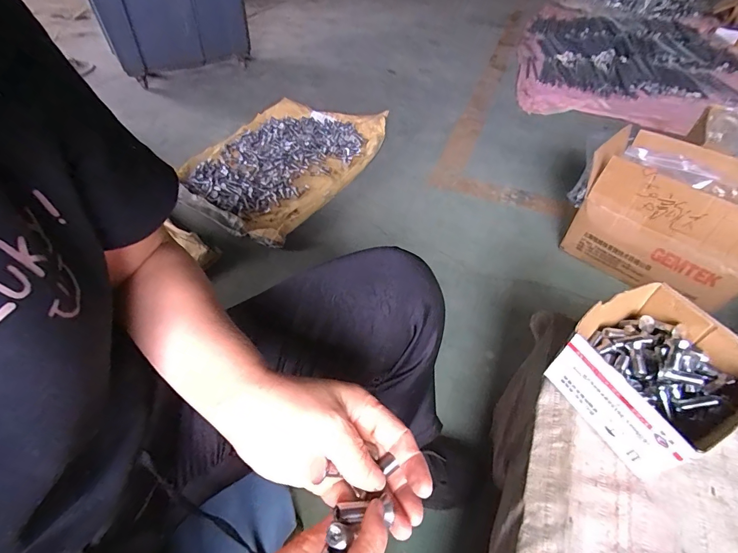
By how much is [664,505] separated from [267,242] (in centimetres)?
89.4

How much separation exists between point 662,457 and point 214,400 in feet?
1.23

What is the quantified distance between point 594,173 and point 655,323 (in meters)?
0.61

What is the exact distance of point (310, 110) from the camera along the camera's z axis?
1.54 m

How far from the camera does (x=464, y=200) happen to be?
122.5 centimetres

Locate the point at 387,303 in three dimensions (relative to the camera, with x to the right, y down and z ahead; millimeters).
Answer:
(17, 25, 363)

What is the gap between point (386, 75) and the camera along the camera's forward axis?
1949 mm

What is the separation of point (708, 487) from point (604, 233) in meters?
0.69

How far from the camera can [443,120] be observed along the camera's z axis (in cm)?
167.2

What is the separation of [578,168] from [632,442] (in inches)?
47.21

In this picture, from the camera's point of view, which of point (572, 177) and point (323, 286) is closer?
point (323, 286)

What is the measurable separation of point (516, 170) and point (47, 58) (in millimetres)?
1407

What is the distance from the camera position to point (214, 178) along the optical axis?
1208 millimetres

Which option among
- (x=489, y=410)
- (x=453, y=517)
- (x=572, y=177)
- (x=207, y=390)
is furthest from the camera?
(x=572, y=177)

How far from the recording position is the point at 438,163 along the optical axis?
139.2 centimetres

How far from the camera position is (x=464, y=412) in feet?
2.35

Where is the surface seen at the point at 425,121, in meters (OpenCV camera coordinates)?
(0.241, -0.669, 1.664)

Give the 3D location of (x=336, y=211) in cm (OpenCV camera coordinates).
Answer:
(-9.4, -19.0, 113.3)

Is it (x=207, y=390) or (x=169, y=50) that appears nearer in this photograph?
(x=207, y=390)

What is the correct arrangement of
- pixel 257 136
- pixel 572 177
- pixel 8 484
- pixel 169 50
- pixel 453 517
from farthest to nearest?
pixel 169 50 → pixel 257 136 → pixel 572 177 → pixel 453 517 → pixel 8 484

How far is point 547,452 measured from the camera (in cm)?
39.0

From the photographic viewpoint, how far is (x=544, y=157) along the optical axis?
4.685ft

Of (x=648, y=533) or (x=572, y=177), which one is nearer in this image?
(x=648, y=533)
